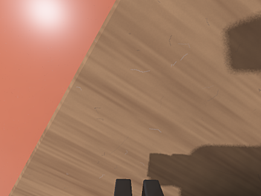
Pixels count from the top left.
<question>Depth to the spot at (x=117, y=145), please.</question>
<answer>12.2 cm</answer>
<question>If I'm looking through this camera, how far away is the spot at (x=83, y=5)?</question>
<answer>75.3 cm</answer>
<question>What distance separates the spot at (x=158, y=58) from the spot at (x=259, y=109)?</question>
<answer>7.2 cm</answer>
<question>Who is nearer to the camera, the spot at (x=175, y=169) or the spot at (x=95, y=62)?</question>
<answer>the spot at (x=95, y=62)</answer>
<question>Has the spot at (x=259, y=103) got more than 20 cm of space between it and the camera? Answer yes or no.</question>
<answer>no</answer>
